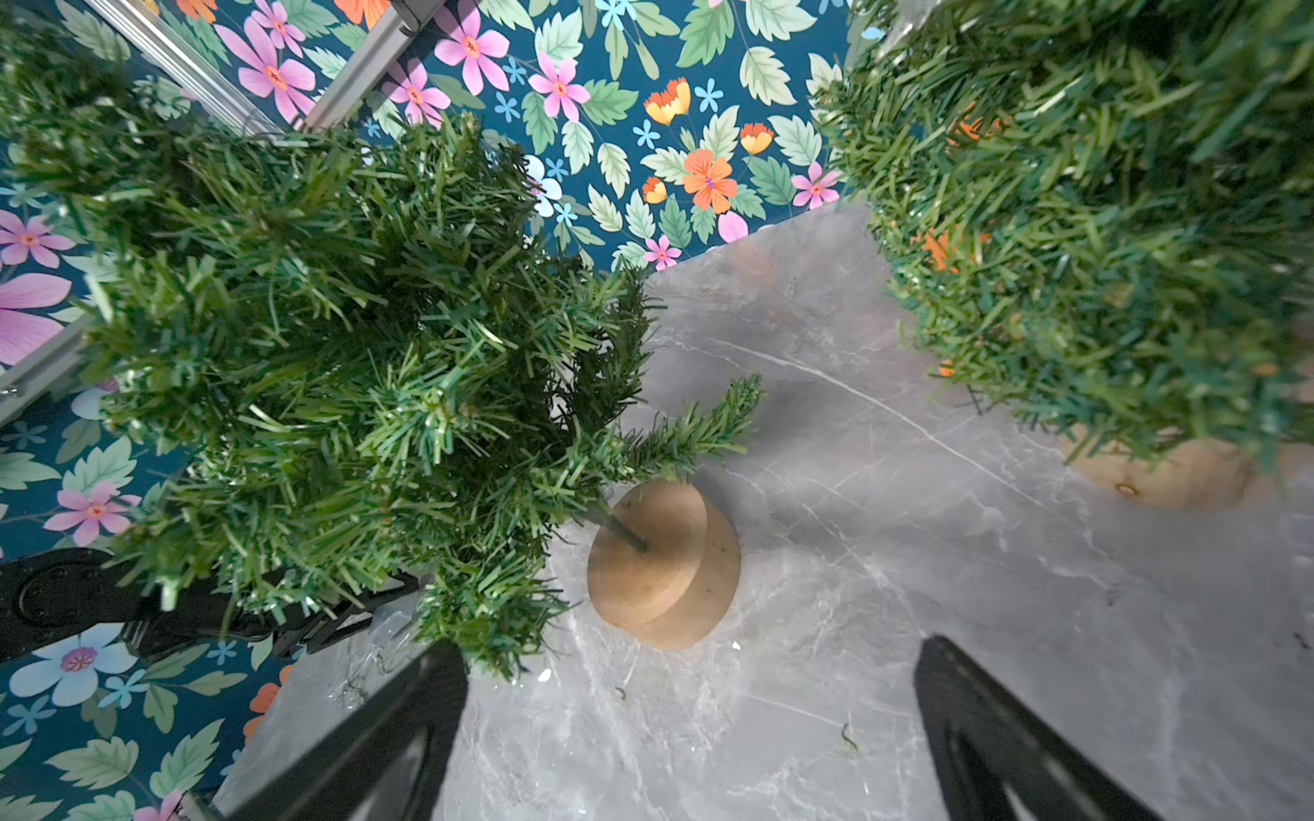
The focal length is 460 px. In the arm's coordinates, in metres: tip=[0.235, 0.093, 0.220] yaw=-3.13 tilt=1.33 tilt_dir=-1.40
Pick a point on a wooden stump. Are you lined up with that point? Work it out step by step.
Wooden stump: at (664, 591)
Going straight down, the gripper lands at: (922, 813)
Error right in the picture ≈ -0.115 m
Error up in the picture ≈ 0.109 m
Picture right, in the arm's axes = (cos(yaw), sin(yaw)) = (cos(-3.13), sin(-3.13)) = (-1.000, -0.012)
Picture up, in the arm's axes = (-sin(yaw), cos(yaw)) = (0.012, -1.000)
Move = error right × picture right + error up × picture up = -0.115 × (-1.000, -0.012) + 0.109 × (0.012, -1.000) = (0.116, -0.108) m
New position = tip + move = (0.235, 0.093) + (0.116, -0.108) = (0.351, -0.015) m
Distance to move = √(0.116² + (-0.108)²) = 0.158 m
Lined up (within 0.02 m)? 0.158 ≥ 0.02, so no
